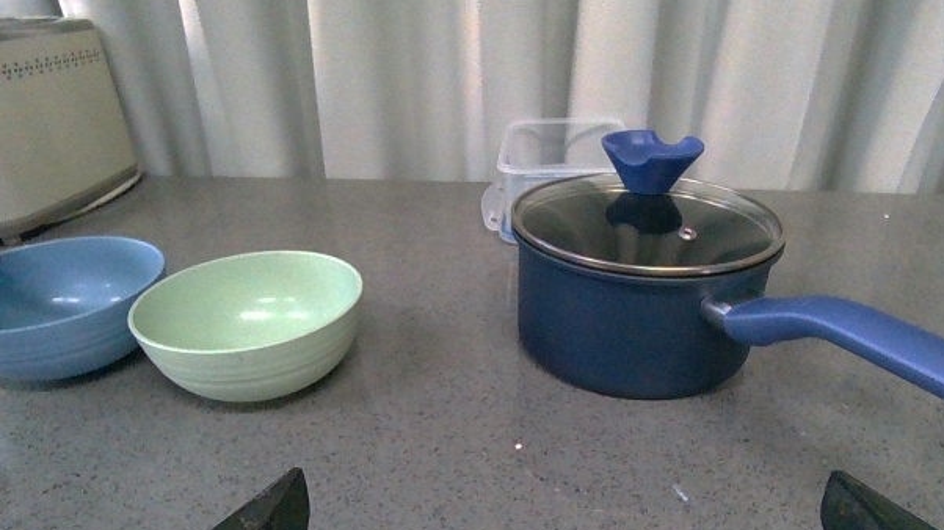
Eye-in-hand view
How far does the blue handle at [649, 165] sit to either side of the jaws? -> right 7.7 cm
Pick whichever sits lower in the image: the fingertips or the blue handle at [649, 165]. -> the fingertips
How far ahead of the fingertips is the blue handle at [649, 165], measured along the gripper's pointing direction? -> approximately 29.5 cm
